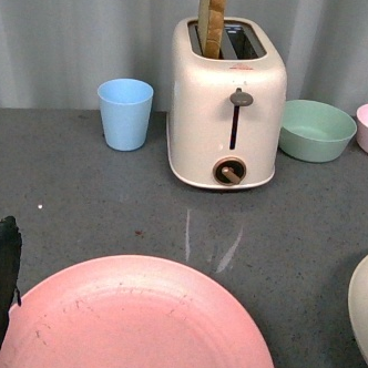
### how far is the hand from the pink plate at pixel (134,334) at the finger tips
31.3 centimetres

